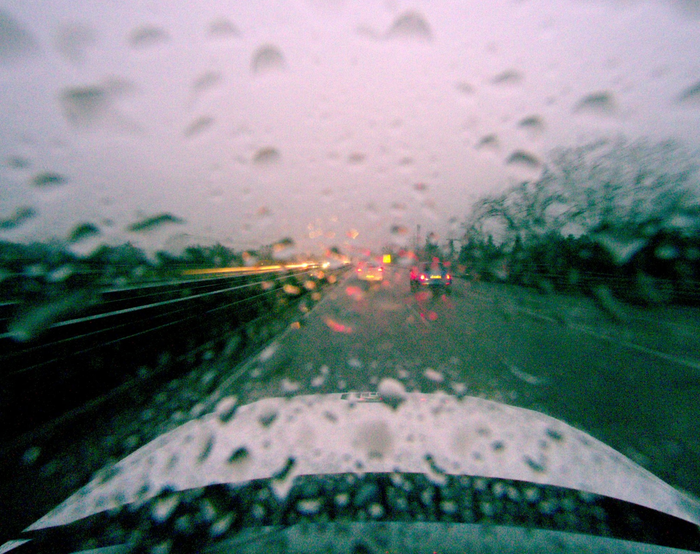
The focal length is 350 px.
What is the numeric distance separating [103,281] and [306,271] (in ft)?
41.3

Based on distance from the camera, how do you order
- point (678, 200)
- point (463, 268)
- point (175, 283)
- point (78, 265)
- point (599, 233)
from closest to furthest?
point (175, 283)
point (463, 268)
point (678, 200)
point (78, 265)
point (599, 233)

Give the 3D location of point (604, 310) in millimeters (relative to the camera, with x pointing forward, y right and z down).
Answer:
(10095, 7550, 969)

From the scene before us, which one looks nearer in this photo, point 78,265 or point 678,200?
point 678,200

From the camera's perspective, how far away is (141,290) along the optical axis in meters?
6.70

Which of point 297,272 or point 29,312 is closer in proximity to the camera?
point 29,312

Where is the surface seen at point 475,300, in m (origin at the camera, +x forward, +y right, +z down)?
(14.95, 5.44, 0.99)

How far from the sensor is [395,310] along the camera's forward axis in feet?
36.8

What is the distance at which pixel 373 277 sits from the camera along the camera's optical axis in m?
22.0

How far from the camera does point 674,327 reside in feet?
24.6

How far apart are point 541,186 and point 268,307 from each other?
31.5 metres

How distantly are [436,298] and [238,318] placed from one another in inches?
370

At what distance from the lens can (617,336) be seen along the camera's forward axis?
6792 millimetres

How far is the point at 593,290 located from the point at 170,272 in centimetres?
2785

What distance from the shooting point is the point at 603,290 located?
1548 cm

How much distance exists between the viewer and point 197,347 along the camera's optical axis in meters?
6.01

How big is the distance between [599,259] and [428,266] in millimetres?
23725

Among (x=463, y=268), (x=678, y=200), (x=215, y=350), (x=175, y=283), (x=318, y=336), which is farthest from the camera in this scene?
(x=678, y=200)

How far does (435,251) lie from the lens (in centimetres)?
1528

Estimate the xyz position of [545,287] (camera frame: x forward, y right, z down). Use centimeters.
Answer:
(1857, 1060, 55)

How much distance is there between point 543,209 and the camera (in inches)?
1155

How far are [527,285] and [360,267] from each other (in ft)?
32.7

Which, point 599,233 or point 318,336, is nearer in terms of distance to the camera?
point 318,336
